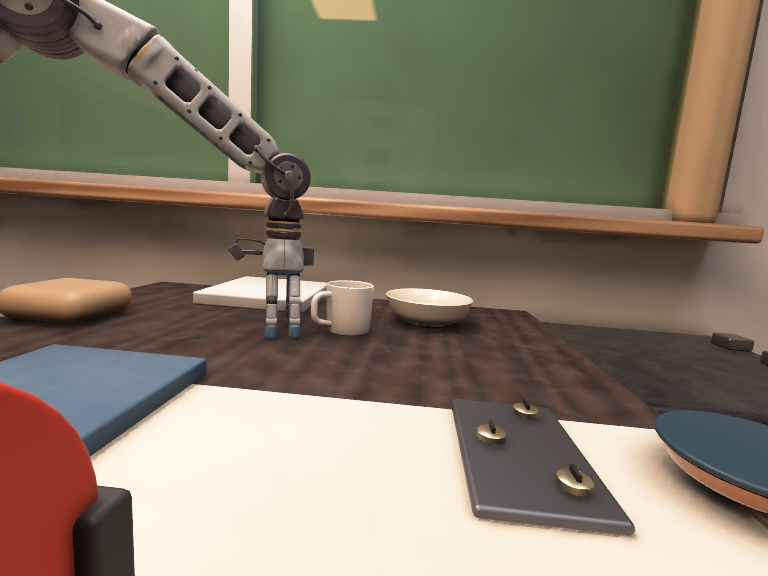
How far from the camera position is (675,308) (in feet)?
3.719

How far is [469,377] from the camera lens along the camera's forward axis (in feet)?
1.781

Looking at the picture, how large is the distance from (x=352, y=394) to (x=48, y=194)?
3.587 feet

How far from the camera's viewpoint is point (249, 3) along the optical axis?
1.022m

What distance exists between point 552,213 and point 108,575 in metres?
1.014

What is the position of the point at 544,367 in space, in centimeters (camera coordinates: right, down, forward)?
(24.3, 12.0, 60.5)

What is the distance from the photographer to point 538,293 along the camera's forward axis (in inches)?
45.55

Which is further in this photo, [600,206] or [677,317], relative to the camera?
[677,317]

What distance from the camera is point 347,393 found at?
1.530 feet

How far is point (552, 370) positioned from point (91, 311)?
0.742 metres

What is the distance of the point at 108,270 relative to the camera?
1249 mm

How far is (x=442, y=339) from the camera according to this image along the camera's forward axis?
718mm

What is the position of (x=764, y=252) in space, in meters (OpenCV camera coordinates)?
(1.039, -0.097, 1.093)

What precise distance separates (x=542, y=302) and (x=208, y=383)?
3.158ft

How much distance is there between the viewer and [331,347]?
0.630m

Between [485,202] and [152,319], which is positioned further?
[485,202]

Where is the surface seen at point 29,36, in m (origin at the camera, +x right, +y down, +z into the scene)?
(-0.446, -0.317, 0.504)

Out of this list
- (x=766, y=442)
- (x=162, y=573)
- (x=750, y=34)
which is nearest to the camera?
(x=162, y=573)

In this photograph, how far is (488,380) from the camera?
0.537 m

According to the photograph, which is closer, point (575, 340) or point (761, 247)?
point (575, 340)

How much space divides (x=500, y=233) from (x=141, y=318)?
35.44 inches

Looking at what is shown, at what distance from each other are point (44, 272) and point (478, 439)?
1.483m

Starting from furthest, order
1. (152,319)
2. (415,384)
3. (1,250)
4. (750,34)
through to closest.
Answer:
(1,250)
(750,34)
(152,319)
(415,384)
